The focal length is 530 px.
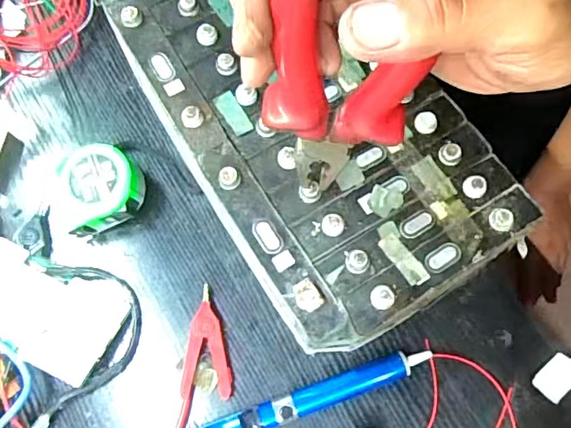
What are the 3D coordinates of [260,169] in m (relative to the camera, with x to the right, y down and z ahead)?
(-0.017, -0.030, 0.363)

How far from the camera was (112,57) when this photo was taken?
1.641 ft

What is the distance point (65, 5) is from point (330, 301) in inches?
15.11

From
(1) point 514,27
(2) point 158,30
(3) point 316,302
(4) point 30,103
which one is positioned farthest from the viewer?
(4) point 30,103

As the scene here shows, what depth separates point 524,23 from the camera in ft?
0.570

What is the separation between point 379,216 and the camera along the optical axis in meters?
0.351

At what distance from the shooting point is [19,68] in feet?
1.625

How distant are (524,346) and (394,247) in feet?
0.539

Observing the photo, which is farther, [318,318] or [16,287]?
[16,287]

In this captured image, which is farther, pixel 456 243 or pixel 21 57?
pixel 21 57

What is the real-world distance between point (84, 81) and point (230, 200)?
0.237 m

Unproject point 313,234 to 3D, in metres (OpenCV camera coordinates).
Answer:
(0.018, 0.014, 0.348)

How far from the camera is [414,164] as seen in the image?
0.362m

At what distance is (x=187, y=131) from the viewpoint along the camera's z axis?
0.369 m

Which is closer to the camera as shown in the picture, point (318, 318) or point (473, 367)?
point (318, 318)

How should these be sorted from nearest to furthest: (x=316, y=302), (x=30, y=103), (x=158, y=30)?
1. (x=316, y=302)
2. (x=158, y=30)
3. (x=30, y=103)

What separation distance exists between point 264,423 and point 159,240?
17.3 centimetres

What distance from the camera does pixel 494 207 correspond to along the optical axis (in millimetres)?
351

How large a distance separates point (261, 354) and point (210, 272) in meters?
0.079

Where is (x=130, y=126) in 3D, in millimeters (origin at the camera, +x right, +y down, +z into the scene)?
(-140, -79, 482)

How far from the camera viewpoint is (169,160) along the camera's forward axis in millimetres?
471

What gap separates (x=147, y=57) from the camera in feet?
1.272

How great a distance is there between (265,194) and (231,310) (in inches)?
4.80
